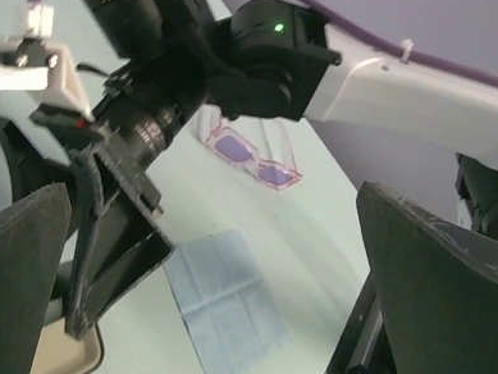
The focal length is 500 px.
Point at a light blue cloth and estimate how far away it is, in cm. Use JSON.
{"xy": [233, 322], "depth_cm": 50.7}
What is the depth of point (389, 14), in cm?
85.8
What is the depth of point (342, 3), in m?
0.89
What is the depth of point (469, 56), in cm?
81.4
